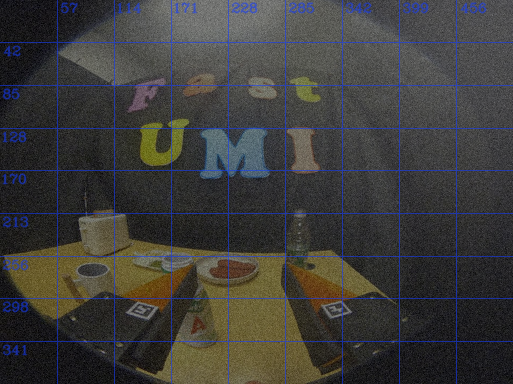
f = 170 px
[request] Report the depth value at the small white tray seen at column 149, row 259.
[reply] 19 inches
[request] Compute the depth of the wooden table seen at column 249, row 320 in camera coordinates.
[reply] 10 inches
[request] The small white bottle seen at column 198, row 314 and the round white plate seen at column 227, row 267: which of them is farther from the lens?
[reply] the round white plate
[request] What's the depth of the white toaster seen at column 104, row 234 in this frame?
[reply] 19 inches
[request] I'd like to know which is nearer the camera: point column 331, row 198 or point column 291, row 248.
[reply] point column 291, row 248
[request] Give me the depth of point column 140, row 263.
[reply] 17 inches
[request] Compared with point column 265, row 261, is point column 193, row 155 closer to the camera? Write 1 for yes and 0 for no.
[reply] 0
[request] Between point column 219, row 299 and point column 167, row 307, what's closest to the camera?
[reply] point column 167, row 307
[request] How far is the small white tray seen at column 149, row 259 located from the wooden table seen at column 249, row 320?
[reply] 17 inches
